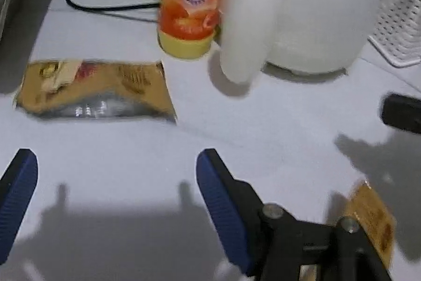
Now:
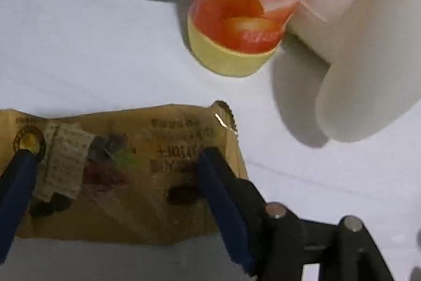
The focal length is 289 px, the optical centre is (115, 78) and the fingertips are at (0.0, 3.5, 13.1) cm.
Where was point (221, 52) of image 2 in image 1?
[175, 42]
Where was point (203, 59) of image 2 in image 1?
[168, 49]
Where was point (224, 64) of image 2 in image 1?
[179, 50]
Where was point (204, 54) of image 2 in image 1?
[167, 46]
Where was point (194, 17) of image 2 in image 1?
[159, 24]
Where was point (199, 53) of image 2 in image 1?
[165, 46]
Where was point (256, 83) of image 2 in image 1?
[199, 62]
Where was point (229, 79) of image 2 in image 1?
[183, 61]
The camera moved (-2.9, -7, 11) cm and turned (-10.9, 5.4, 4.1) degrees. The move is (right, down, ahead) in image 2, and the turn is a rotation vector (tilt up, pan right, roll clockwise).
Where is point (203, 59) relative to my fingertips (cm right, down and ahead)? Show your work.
Same point in image 1: (168, 49)
Lens distortion: small
Without the rotation = (168, 49) rotated by (10.9, -5.4, -4.1) degrees = (137, -10)
Parallax in y = -10 − 59 = -69 px
Pixels from centre = -10 − 78 = -88 px
Depth = (focal length × move down − pixels from centre × move ahead) / parallax = (289 × (-7) − (-88) × 11) / (-69) = (-2023 − (-968)) / (-69) = -1055 / (-69) = 15.3 cm
Right of the camera ≈ 4.8 cm
Down from the camera ≈ -1.1 cm
From the fingertips = (right, down, depth) − fingertips = (4.8, -1.1, 15.3) − (0.0, 3.5, 13.1) = (4.8, -4.6, 2.2) cm
Between the fingers? no
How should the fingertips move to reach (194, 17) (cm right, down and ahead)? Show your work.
Same point in image 1: (159, 24)
Lens distortion: small
Without the rotation = (159, 24) rotated by (10.9, -5.4, -4.1) degrees = (127, -37)
Parallax in x = 127 − 194 = -67 px
Pixels from centre = 127 − 115 = 12 px
Depth = (focal length × move right − pixels from centre × move ahead) / parallax = (289 × (-2.9) − 12 × 11) / (-67) = (-838.1 − 132) / (-67) = -970.1 / (-67) = 14.5 cm
Right of the camera ≈ 4.1 cm
Down from the camera ≈ -3.2 cm
From the fingertips = (right, down, depth) − fingertips = (4.1, -3.2, 14.5) − (0.0, 3.5, 13.1) = (4.1, -6.7, 1.4) cm
Between the fingers? no
